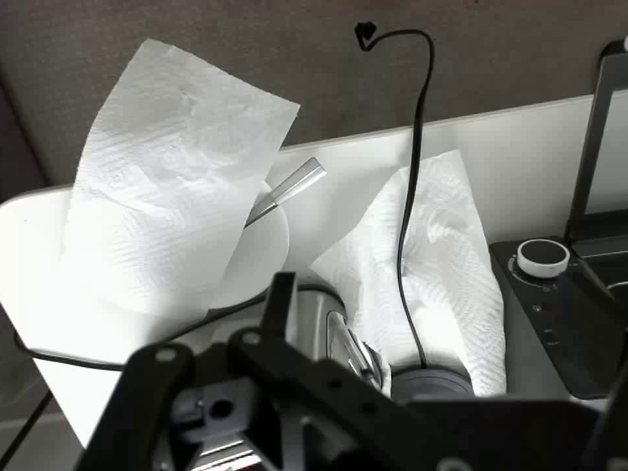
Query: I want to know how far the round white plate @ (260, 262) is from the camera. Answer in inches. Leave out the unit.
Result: 19.2
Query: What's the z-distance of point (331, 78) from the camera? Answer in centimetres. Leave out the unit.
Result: 117.8
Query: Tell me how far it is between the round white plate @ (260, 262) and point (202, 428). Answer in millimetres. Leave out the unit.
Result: 374
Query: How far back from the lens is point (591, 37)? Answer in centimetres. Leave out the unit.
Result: 111.8
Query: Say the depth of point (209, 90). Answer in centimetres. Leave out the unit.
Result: 39.1
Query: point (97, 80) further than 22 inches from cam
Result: Yep.
